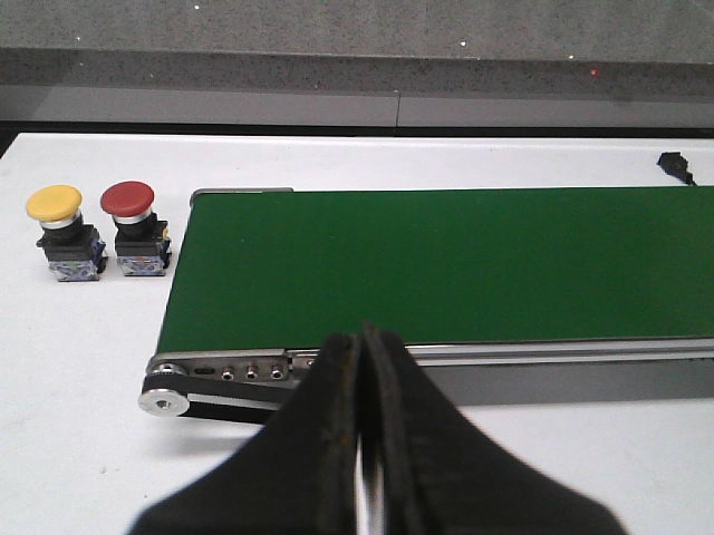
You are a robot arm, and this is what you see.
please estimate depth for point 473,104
59.8 centimeters

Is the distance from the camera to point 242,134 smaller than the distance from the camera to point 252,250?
no

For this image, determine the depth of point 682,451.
35.8 centimeters

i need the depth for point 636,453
35.7 centimeters

